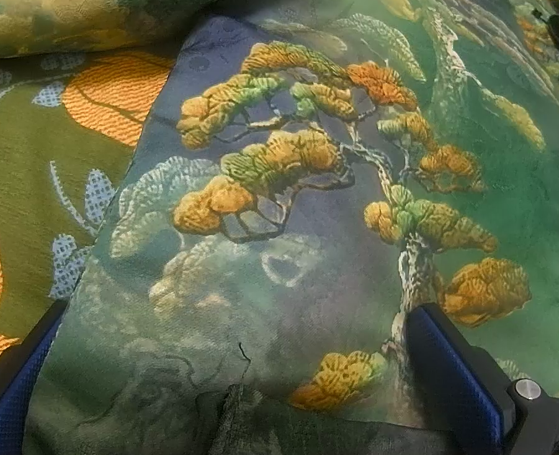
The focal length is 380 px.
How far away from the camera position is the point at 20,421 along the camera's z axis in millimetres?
60

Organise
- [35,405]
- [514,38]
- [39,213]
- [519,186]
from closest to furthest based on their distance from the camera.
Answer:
[35,405] → [39,213] → [519,186] → [514,38]

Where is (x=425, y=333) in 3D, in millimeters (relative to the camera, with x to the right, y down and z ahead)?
(36, 26, 88)

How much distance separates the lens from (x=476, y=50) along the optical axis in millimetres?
152

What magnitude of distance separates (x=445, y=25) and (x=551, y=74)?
10.3 cm

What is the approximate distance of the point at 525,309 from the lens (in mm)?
101

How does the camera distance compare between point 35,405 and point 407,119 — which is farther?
point 407,119

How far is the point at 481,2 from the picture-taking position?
19.0 cm

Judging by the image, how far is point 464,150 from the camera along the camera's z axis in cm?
12.3

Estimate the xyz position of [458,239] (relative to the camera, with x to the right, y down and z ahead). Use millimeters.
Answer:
(55, 4, 109)

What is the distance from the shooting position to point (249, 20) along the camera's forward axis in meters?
0.117

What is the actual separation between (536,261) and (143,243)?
0.393ft

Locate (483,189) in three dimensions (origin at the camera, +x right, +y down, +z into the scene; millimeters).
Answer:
(70, -12, 119)

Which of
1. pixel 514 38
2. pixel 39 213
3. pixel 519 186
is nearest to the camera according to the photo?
pixel 39 213

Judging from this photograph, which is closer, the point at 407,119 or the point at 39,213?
the point at 39,213

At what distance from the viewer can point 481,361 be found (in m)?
0.077

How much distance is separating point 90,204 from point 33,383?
1.88 inches

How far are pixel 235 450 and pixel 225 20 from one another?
122 millimetres

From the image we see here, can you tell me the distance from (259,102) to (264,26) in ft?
0.117

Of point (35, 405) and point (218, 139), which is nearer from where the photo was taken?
point (35, 405)

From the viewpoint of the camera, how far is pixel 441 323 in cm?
8.8

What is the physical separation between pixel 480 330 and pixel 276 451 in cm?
6.8

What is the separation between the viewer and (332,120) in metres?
0.109
